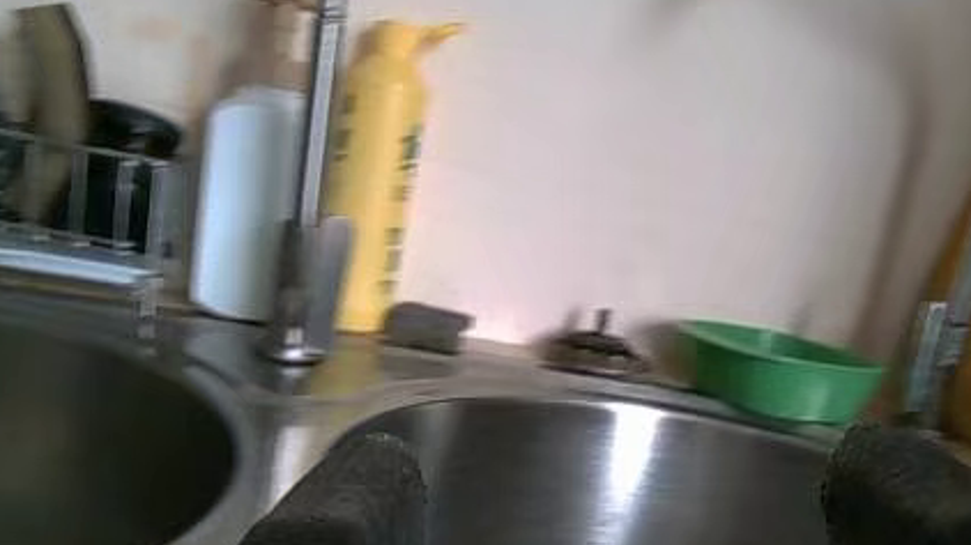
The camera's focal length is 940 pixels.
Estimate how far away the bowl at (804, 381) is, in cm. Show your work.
Physical size ≈ 12.3 cm
Endpoints: (691, 354), (870, 398)
Apparent size = √((870 − 691)² + (398 − 354)²) = 184 px
Depth = focal length × physical size / apparent size = 940 × 12.3 / 184 = 62.8 cm
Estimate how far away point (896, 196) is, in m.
0.709
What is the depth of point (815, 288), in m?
0.711
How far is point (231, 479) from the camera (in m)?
0.354
